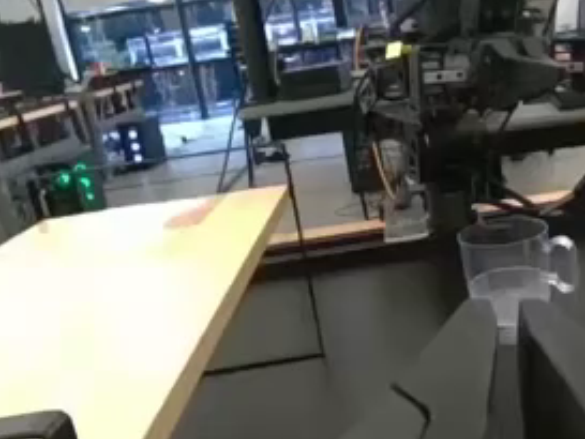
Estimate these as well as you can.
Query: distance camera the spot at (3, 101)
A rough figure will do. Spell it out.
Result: Four hundred ninety-five centimetres.
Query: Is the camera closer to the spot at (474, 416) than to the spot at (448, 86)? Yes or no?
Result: Yes.
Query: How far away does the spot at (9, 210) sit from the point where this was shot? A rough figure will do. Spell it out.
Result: Four hundred eighty-three centimetres.
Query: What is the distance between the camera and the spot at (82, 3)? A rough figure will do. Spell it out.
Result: Five hundred nine centimetres.
